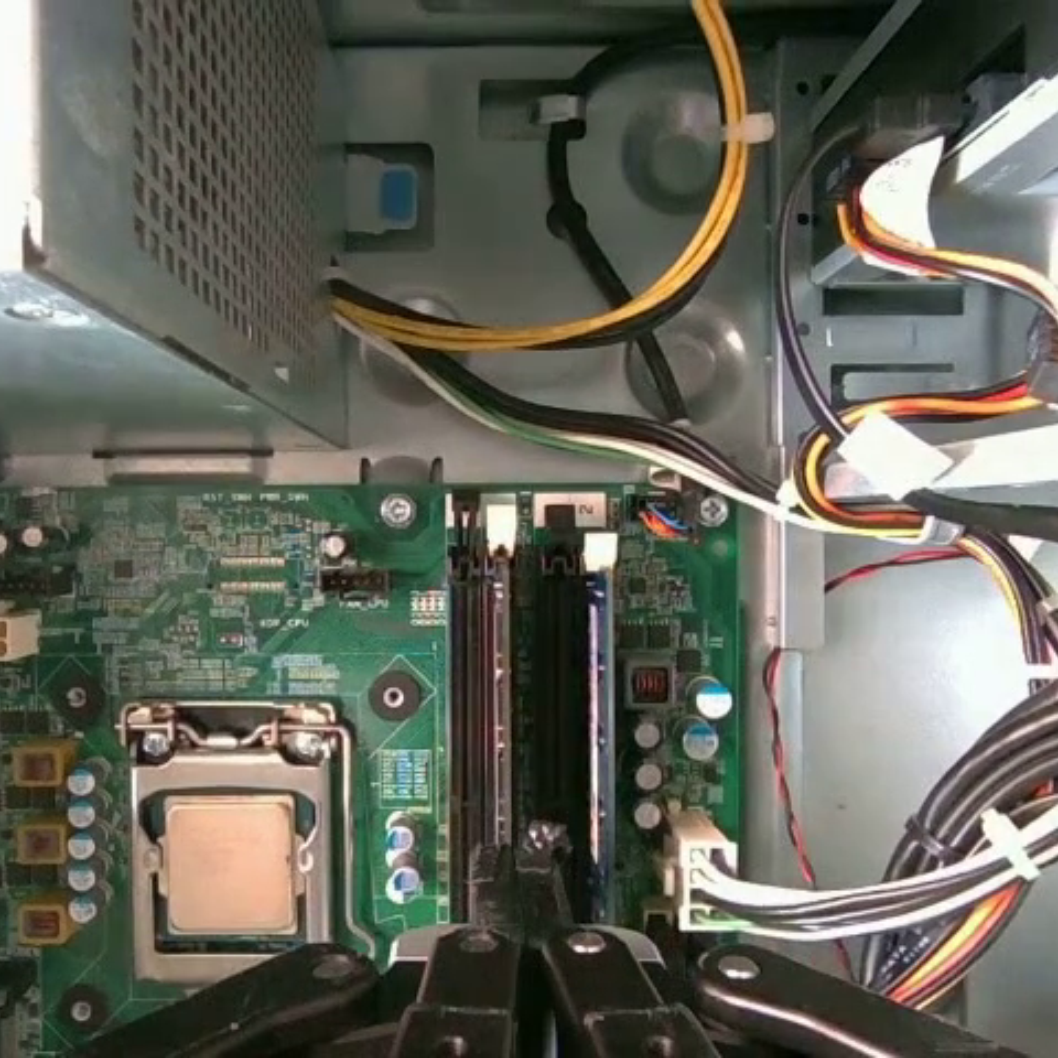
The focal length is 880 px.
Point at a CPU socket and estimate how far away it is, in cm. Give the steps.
Location: (232, 849)
Opposite edges: (134, 845), (332, 835)
Size in the image = √((332 − 134)² + (845 − 835)²) = 198 px
Physical size ≈ 4.6 cm
Distance = focal length × physical size / size in the image = 880 × 4.6 / 198 = 20.4 cm
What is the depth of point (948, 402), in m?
0.148
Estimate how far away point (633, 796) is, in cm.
19.5
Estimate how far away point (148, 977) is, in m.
0.202
